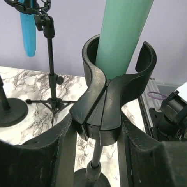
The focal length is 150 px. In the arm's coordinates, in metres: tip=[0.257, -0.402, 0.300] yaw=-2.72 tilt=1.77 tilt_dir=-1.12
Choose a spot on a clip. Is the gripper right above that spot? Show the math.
Clip: pixel (108, 93)
Where the gripper would land: (98, 114)
Error right in the image ≈ 0.003 m
Error up in the image ≈ -0.013 m, after correcting for the viewing angle (in raw pixels, the point is above the landing spot)
Image right, in the arm's axes = (cos(yaw), sin(yaw)) = (cos(-2.72), sin(-2.72)) = (-0.912, -0.409)
Image up, in the arm's axes = (-sin(yaw), cos(yaw)) = (0.409, -0.912)
Move = error right × image right + error up × image up = 0.003 × (-0.912, -0.409) + (-0.013) × (0.409, -0.912) = (-0.008, 0.011) m
Target = tip + move = (0.257, -0.402) + (-0.008, 0.011) = (0.249, -0.391) m
Length of the move = √((-0.008)² + 0.011²) = 0.014 m
Lined up (within 0.02 m)? 0.014 < 0.02, so yes
